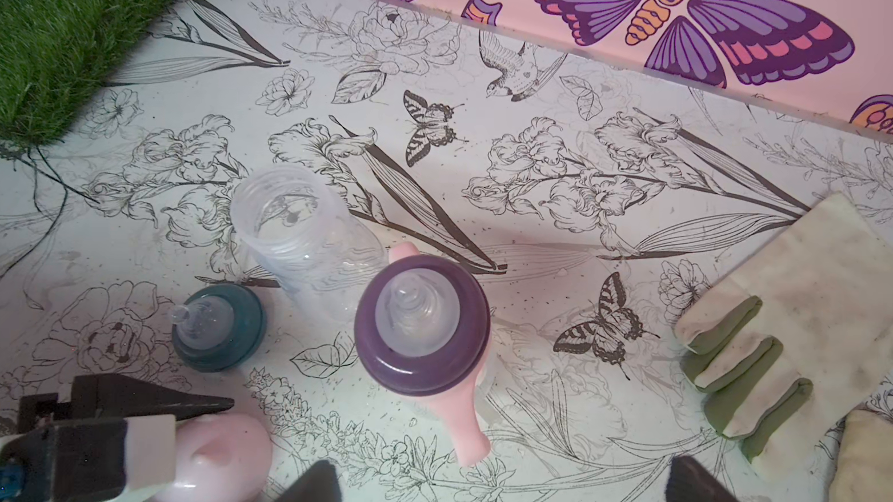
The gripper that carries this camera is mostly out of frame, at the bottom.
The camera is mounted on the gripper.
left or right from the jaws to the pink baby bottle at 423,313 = Left.
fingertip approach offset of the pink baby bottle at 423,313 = 0.088 metres.
